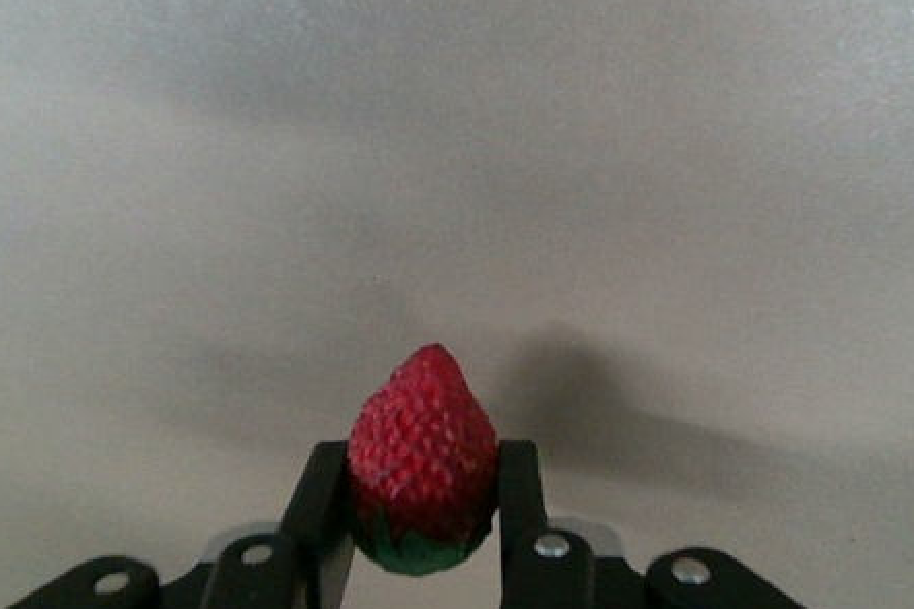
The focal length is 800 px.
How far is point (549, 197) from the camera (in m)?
0.170
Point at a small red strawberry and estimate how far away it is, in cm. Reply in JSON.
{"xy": [423, 449], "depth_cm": 13.7}
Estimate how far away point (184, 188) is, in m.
0.194
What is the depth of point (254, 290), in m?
0.194
